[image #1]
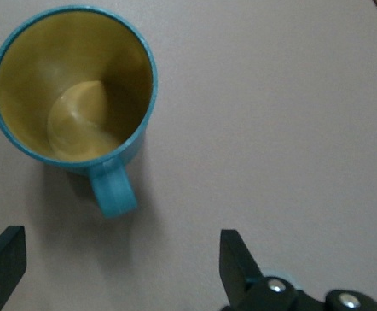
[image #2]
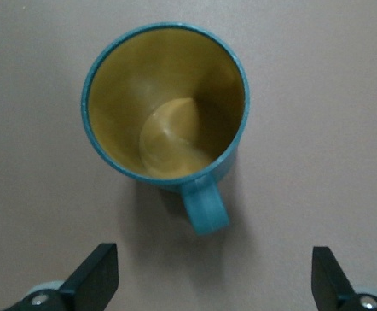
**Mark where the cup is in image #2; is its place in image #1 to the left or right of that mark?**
Left.

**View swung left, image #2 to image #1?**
No.

